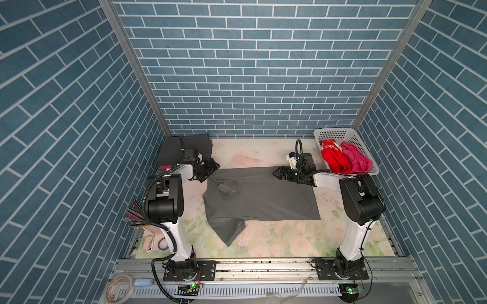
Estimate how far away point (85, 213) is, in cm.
62.5
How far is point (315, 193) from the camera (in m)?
0.989
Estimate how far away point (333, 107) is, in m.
1.097
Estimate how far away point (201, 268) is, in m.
0.753
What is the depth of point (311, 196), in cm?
97.2
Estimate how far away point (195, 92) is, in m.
1.012
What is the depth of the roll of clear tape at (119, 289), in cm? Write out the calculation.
Endpoints: (105, 289), (133, 289)
Real size ≈ 10.5 cm
Apparent size = 133 − 105 = 28 px
Focal length ≈ 190 px
Depth = focal length × real size ÷ apparent size = 190 × 10.5 ÷ 28 = 71.2 cm
